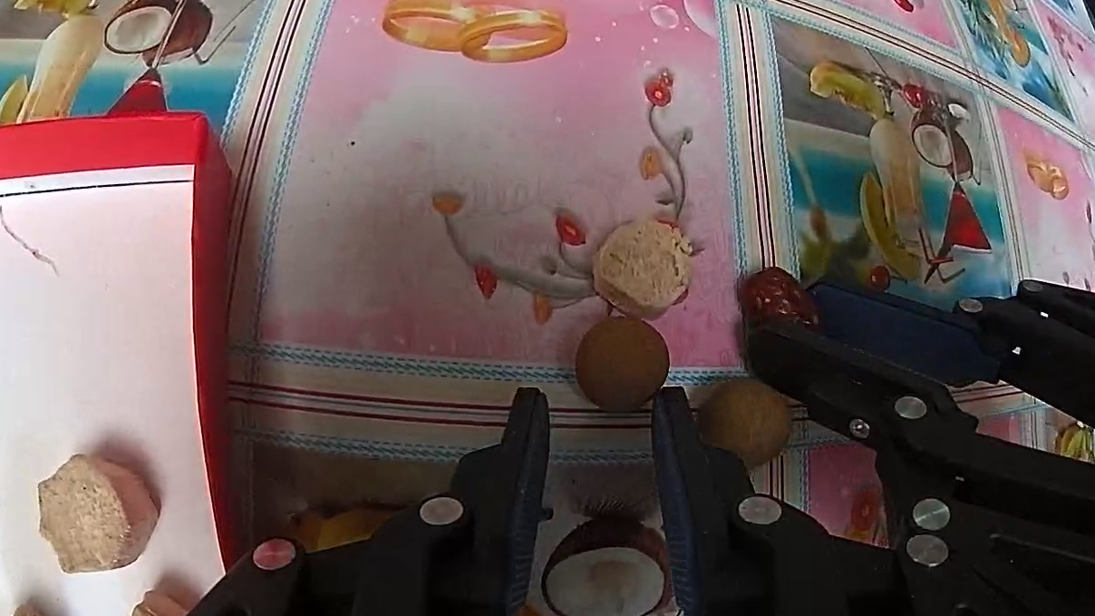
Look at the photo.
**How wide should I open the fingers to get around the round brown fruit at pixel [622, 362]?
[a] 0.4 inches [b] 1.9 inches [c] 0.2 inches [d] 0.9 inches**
d

